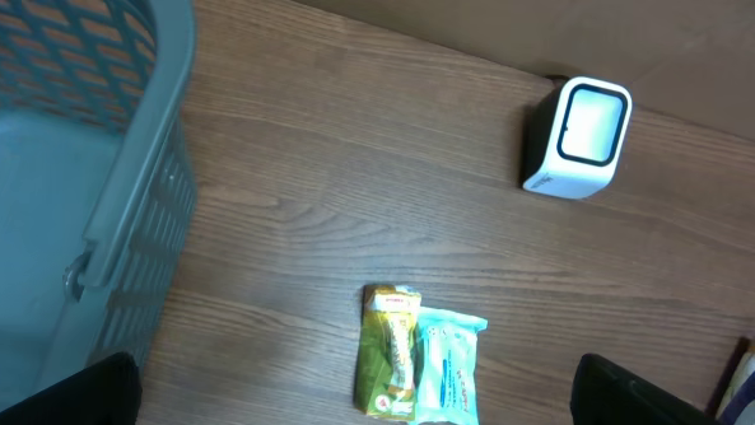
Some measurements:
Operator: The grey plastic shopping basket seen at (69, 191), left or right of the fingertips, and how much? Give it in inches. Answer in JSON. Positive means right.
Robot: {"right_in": -11}
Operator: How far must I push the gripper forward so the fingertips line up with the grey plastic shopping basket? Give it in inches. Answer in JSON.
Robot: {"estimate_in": 13}
